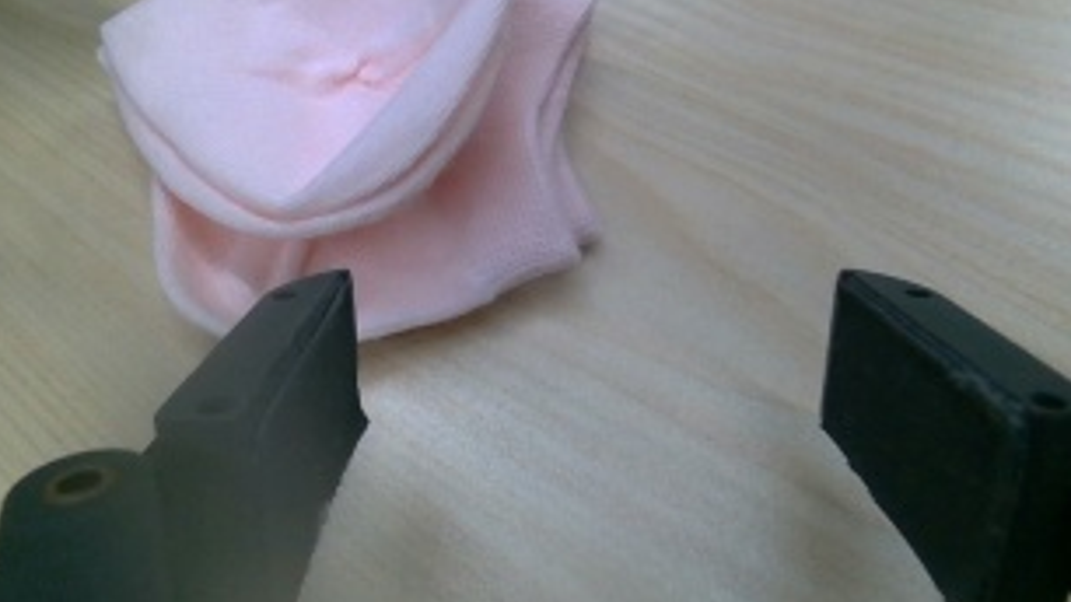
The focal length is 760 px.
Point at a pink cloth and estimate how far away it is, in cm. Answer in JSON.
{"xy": [341, 68], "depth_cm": 15.4}
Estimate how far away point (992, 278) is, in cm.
13.0
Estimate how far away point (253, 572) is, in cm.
6.5
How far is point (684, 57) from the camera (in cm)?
16.5
